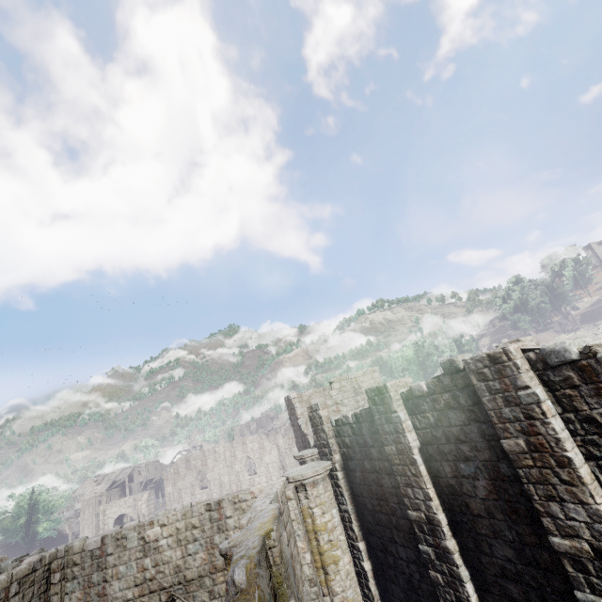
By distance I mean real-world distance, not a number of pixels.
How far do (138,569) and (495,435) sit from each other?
46.0ft

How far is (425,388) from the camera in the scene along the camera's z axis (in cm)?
955

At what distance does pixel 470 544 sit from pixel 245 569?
6.61 meters

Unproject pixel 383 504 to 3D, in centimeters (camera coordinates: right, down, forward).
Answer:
(316, 781, 1154)

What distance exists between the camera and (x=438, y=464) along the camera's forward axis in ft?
30.7

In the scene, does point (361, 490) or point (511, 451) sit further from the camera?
point (361, 490)

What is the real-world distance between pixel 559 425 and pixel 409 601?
9.17 m

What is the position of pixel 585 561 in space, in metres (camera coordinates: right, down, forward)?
(5.78, 5.29, 6.12)

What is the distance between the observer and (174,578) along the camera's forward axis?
1166cm

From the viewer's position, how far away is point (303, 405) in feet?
84.6

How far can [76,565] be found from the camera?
1211 cm

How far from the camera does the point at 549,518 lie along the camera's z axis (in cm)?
660

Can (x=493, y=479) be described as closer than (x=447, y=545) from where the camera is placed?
Yes

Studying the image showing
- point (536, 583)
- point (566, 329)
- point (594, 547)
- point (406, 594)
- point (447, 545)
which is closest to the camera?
point (594, 547)

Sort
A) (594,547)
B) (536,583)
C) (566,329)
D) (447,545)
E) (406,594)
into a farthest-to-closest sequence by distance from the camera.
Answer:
(566,329), (406,594), (447,545), (536,583), (594,547)

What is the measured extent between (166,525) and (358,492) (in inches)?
317

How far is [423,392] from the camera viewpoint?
9.59 metres

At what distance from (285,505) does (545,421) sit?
9.05 metres

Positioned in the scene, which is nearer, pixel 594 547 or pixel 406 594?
pixel 594 547

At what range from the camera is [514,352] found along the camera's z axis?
7094mm

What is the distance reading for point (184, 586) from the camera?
11.6 m

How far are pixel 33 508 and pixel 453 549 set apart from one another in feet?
250

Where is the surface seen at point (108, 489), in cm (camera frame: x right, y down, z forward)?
(-3731, 3658, 5838)
